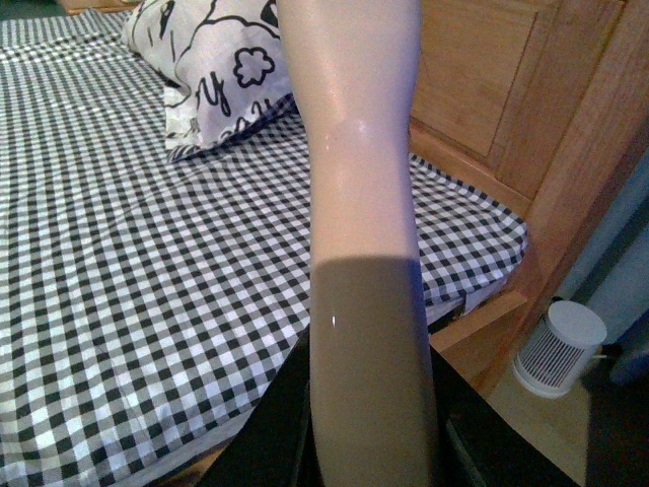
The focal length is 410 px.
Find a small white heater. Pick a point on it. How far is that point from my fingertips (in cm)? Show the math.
Where the fingertips would meet: at (355, 338), depth ≈ 10.0 cm
Small white heater: at (569, 335), depth ≈ 90.1 cm
Ahead = object depth − fingertip depth = 90.1 − 10.0 = 80.1 cm
Right of the fingertips ≈ 54.5 cm
Down from the fingertips ≈ 17.5 cm
Total distance = √(ahead² + right² + down²) = √(80.1² + 54.5² + 17.5²) = 98.5 cm
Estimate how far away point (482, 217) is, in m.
0.55
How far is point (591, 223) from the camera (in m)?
0.51
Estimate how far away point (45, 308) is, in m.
0.39
